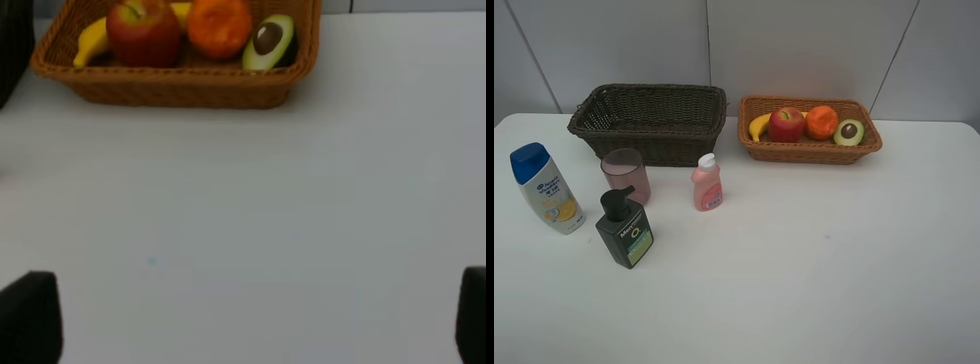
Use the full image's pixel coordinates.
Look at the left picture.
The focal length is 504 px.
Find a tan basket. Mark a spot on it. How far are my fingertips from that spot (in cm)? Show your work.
Where the fingertips would meet: at (265, 295), depth: about 12.0 cm
Tan basket: at (179, 87), depth: about 51.5 cm
Forward = object depth - fingertip depth = 51.5 - 12.0 = 39.5 cm
Right of the fingertips: about -7.3 cm
Down from the fingertips: about -11.0 cm
Total distance = sqrt(forward^2 + right^2 + down^2) = sqrt(39.5^2 + (-7.3)^2 + (-11.0)^2) = 41.6 cm
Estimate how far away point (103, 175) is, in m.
0.507
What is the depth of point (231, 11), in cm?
54.5
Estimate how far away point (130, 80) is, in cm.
49.7
